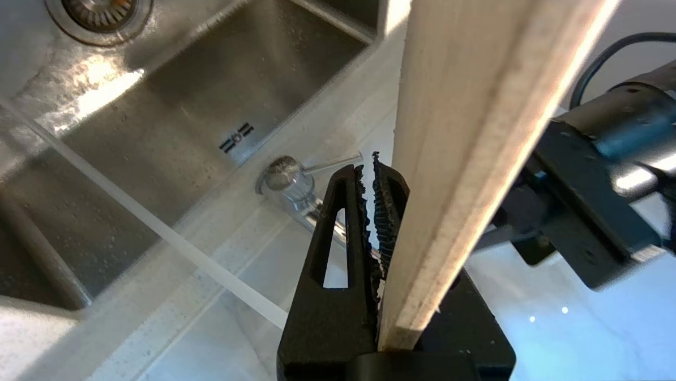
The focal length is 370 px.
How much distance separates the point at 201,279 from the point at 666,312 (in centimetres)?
62.5

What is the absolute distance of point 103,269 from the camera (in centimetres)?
38.5

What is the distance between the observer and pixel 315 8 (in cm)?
54.3

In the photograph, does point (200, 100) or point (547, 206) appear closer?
point (547, 206)

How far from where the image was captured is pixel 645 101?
18.3 centimetres

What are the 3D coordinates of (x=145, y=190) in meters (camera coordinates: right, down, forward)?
(-0.224, 0.001, 0.421)

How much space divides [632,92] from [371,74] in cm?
40.0

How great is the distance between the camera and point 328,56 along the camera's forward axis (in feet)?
1.680

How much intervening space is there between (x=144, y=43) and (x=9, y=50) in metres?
0.138

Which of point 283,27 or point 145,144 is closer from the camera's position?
point 145,144

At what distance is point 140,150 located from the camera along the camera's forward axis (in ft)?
1.440

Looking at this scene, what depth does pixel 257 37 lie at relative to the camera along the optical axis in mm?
515

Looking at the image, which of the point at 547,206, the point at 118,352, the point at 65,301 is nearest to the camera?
the point at 547,206

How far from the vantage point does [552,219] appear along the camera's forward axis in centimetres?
18.0

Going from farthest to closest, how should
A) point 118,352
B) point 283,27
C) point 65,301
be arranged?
point 283,27 → point 118,352 → point 65,301

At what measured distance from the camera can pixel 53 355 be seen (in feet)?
1.159

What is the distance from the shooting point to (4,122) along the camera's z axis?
1.240 feet

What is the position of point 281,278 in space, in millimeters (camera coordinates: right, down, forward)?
(-76, 117, 487)

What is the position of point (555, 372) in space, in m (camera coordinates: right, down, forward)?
(0.274, 0.229, 0.457)

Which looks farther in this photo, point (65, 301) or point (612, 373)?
point (612, 373)

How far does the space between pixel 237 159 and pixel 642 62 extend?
586 millimetres

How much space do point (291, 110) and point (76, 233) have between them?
284 mm

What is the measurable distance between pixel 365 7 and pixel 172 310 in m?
0.476
